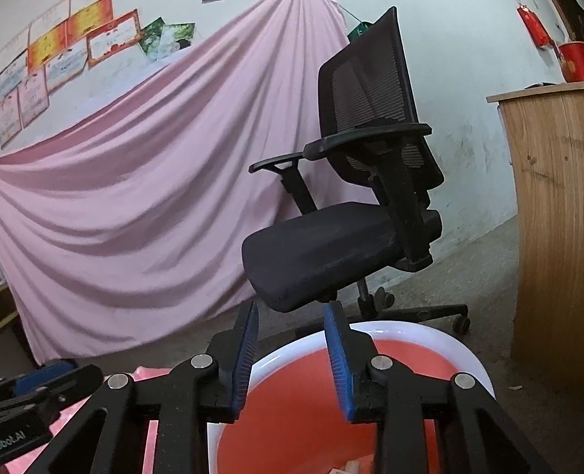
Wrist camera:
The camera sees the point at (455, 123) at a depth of 45.8 in.
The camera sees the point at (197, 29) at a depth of 34.7 in.
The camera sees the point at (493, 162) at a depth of 49.1 in.
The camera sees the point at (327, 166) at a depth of 40.3 in.
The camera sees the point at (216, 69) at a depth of 35.4 in.
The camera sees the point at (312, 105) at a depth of 38.0 in.
